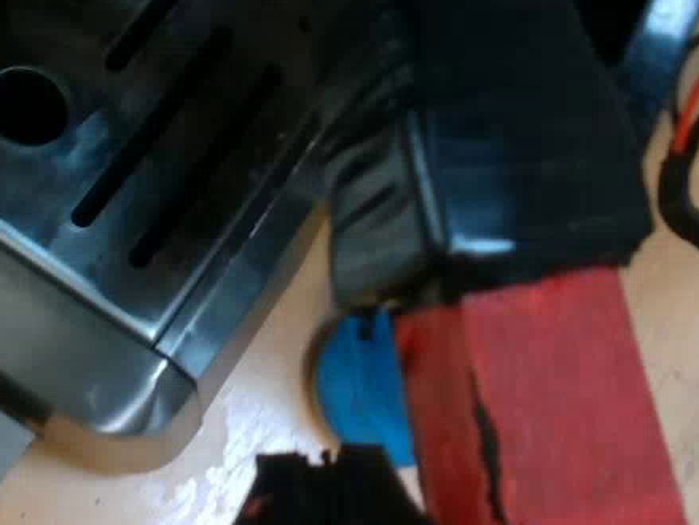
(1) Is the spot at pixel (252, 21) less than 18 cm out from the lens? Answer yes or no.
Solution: no
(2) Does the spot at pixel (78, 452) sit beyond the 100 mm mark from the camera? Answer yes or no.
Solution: yes
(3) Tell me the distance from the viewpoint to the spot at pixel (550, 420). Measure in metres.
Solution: 0.101 m
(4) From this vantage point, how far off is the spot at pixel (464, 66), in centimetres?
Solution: 10.8 cm
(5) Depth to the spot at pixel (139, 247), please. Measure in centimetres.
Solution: 21.5 cm
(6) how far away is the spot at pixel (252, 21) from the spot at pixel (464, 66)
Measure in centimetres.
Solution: 14.4 cm
